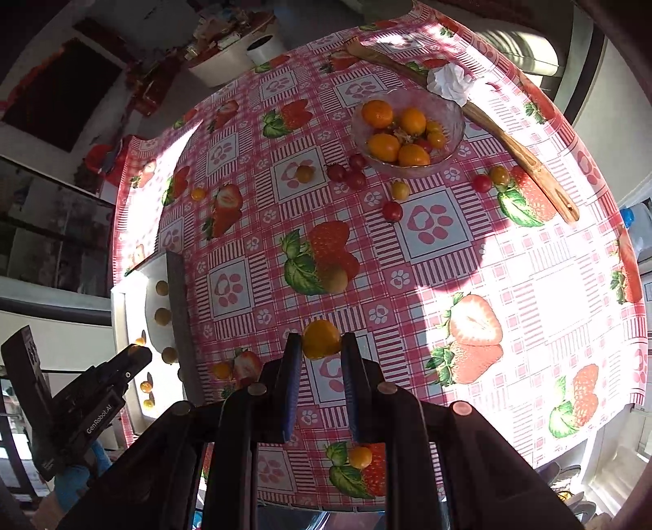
**Question:** How far does the spot at (142, 260) lie from the point of view of this shot? Roughly is fine.
**Answer:** 40 centimeters.

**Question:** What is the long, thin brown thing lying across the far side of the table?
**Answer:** It looks like a long wooden utensil, such as a spoon or spatula.

**Question:** I want to know how far the crumpled tissue at (448, 82) is from the camera. Roughly is fine.
**Answer:** 21 centimeters.

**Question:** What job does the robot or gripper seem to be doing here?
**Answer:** It seems to be picking up and sorting small fruits scattered on the table, perhaps into the containers.

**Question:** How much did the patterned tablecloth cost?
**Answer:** I can't tell its price from a photo.

